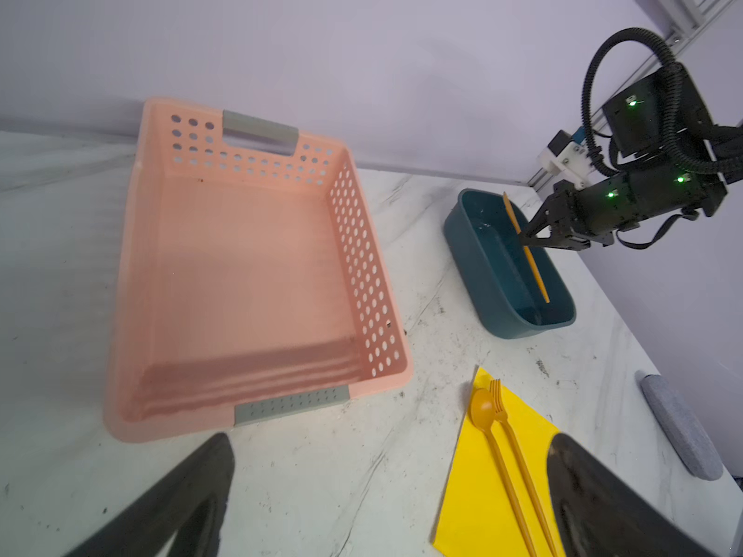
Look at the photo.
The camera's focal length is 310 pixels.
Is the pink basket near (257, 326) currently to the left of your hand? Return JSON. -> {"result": true}
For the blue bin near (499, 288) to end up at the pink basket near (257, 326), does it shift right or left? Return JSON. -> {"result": "left"}
